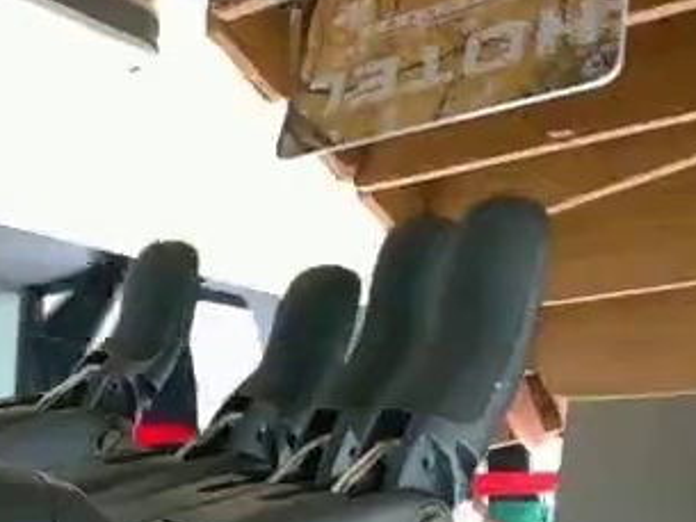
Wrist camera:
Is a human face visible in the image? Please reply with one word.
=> No
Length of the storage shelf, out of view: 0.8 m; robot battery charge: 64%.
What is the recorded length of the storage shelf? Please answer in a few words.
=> 0.8 m
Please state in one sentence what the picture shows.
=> The picture shows the dark fingers of a gripper near a wooden structure with slats and a yellowish card that bears the word HOTEL, which appears upside down.
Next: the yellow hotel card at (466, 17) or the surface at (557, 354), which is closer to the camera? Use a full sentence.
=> Looking at the yellow hotel card at (466, 17) and the surface at (557, 354), the camera sits closer to the yellow hotel card at (466, 17).
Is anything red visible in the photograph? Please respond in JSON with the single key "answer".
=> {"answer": "yes"}
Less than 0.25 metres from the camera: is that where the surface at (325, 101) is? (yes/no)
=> yes
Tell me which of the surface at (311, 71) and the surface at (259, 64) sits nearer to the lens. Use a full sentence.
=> Of the two, the surface at (311, 71) and the surface at (259, 64), the one nearest the camera is the surface at (311, 71).
